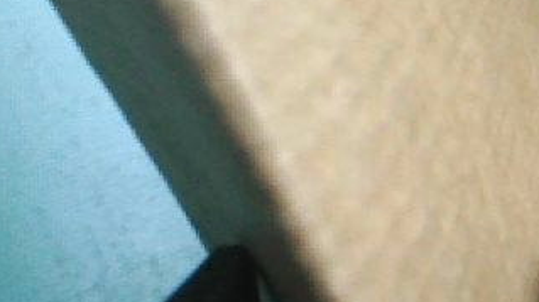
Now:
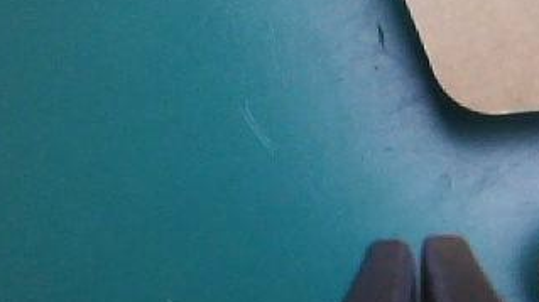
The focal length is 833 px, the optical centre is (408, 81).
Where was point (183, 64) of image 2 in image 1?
out of view
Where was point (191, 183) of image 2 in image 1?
out of view
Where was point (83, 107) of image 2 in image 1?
out of view
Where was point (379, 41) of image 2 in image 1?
out of view
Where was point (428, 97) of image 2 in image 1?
out of view
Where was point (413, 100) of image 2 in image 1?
out of view
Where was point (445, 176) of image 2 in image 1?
out of view
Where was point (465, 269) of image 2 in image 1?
on the gripper
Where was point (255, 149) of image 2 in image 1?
out of view
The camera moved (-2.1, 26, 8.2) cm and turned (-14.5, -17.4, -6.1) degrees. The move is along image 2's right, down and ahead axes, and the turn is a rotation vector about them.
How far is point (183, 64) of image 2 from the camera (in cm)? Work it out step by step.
In image 1: out of view, so can't triangulate
Depth ≈ 29.1 cm
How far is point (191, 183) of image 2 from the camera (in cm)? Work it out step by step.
In image 1: out of view, so can't triangulate
Depth ≈ 28.2 cm
